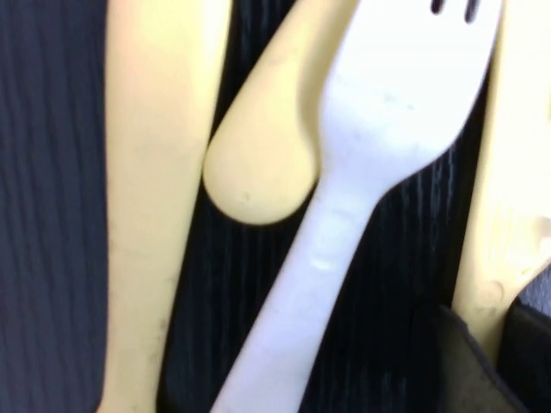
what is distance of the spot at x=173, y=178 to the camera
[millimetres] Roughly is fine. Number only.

106

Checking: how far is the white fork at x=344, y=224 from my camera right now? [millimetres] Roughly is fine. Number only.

106

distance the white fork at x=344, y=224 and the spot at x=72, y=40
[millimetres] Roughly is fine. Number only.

65

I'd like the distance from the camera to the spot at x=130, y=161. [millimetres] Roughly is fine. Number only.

105

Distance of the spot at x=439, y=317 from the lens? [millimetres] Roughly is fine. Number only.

102

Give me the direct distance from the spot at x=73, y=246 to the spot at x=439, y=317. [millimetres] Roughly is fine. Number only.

78

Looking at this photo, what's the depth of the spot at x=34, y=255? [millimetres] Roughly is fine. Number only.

116

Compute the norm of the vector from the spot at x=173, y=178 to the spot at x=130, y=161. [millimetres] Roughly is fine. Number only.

9

